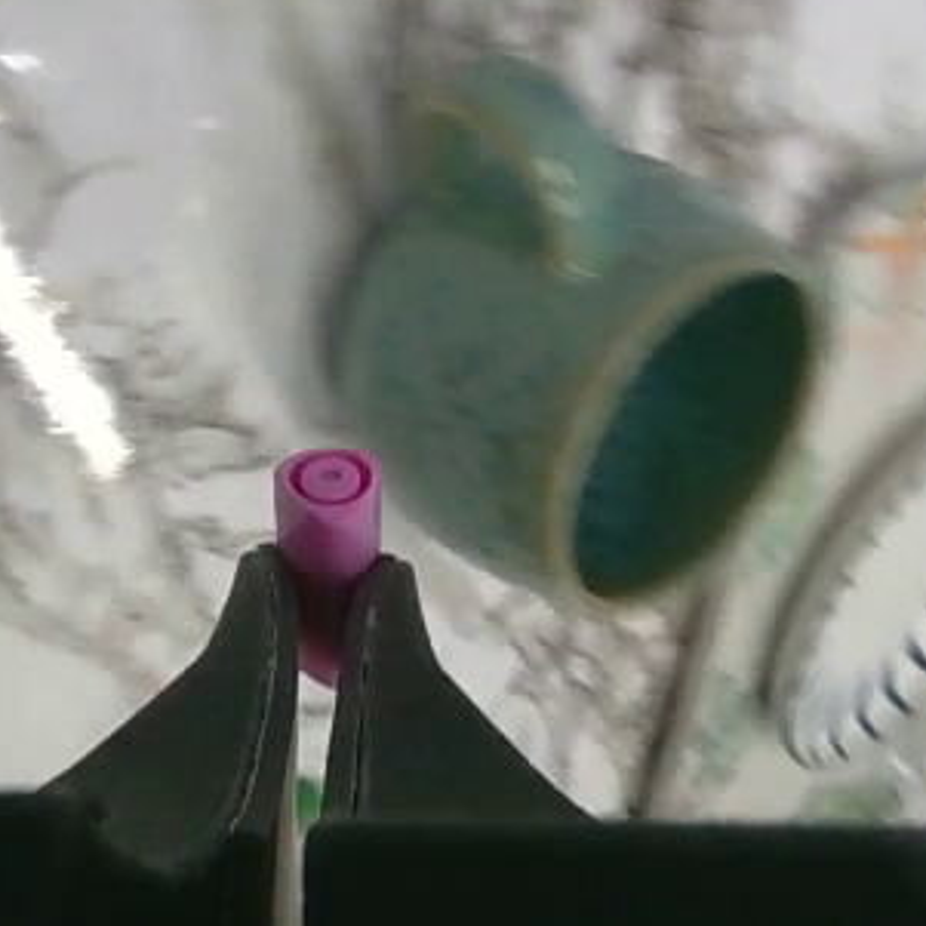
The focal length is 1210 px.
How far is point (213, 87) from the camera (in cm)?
25.1
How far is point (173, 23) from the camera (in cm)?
24.0
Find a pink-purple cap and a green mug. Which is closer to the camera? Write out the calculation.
Pink-purple cap: pixel (324, 487), depth ≈ 13.3 cm
Green mug: pixel (576, 349), depth ≈ 24.0 cm
Comparison: 13.3 < 24.0
Closer to the camera: pink-purple cap
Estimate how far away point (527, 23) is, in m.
0.296
